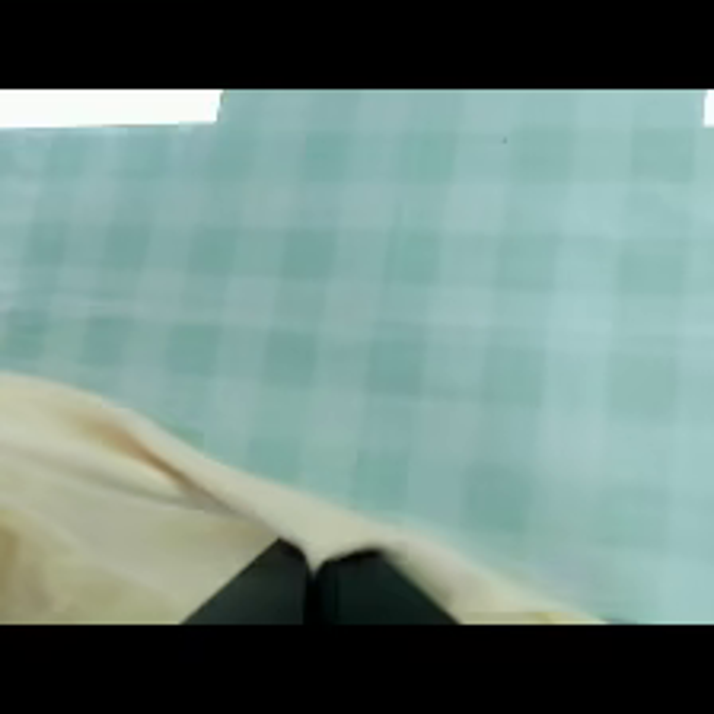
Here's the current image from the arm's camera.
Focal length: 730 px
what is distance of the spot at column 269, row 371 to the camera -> 550 mm
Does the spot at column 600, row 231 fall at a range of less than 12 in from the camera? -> nope
